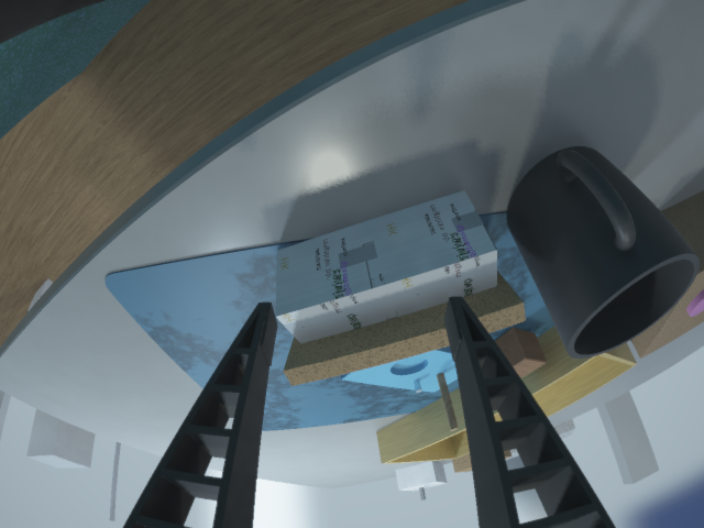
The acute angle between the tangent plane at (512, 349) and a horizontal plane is 90 deg.
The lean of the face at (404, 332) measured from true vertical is 27 deg.
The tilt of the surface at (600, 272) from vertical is 1 deg.
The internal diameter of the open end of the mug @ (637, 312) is 3.4 in.
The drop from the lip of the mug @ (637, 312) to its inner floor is 3.6 in.
